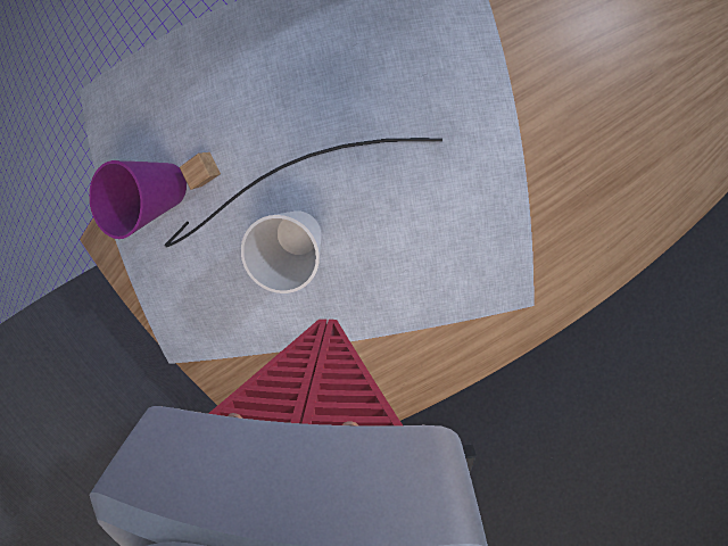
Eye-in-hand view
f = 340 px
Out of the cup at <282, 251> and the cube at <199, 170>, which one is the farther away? That would be the cup.
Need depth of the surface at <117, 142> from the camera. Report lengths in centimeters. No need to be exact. That's 34 centimeters.
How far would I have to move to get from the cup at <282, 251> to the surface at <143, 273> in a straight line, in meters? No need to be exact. About 0.22 meters apart.
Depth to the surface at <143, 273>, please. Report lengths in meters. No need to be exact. 0.41 meters, roughly.
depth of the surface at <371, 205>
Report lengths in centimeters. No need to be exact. 36 centimeters from the camera.
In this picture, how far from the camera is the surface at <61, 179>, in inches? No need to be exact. 43 inches.
